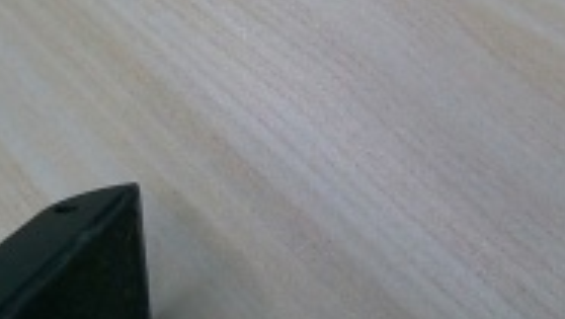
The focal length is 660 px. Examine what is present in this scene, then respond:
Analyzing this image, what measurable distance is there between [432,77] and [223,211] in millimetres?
44

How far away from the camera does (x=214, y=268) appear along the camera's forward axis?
0.349ft

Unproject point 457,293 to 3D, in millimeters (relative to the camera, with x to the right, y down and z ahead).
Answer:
(27, 21, 100)

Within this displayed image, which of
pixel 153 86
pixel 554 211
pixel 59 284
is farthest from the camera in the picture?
pixel 153 86

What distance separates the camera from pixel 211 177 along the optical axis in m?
0.11

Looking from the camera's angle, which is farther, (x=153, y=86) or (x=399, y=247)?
(x=153, y=86)

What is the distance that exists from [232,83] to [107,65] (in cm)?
2.4

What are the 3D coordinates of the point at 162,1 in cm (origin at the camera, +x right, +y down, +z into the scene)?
(-2.3, -3.1, 13.4)

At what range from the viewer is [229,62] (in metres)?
0.12

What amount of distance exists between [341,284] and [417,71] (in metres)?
0.04

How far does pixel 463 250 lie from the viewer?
0.10m

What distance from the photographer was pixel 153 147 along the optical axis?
118 mm

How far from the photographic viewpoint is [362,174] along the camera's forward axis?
111 millimetres

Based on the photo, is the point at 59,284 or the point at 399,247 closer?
the point at 59,284

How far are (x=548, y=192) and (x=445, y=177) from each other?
0.02 meters

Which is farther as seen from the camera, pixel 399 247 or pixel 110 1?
pixel 110 1

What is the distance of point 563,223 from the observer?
103 mm

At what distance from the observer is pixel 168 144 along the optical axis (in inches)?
4.66

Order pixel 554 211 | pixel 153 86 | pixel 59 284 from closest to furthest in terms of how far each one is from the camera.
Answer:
pixel 59 284 < pixel 554 211 < pixel 153 86

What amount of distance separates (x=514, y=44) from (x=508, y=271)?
0.04 m

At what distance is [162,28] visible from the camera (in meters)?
0.13

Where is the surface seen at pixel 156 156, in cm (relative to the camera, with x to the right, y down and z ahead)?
(-2.1, 0.0, 11.7)

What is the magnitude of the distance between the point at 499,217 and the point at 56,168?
0.07m
